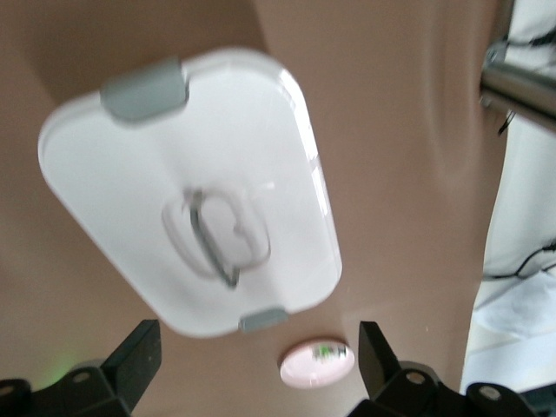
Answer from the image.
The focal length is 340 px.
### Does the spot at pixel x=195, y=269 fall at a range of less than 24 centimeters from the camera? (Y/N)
N

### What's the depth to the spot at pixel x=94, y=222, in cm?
31.9

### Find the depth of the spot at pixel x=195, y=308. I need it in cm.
41.0

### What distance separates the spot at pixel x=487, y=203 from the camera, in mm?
599

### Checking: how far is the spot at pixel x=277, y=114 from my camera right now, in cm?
28.6

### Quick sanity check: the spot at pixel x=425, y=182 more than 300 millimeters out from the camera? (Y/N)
Y

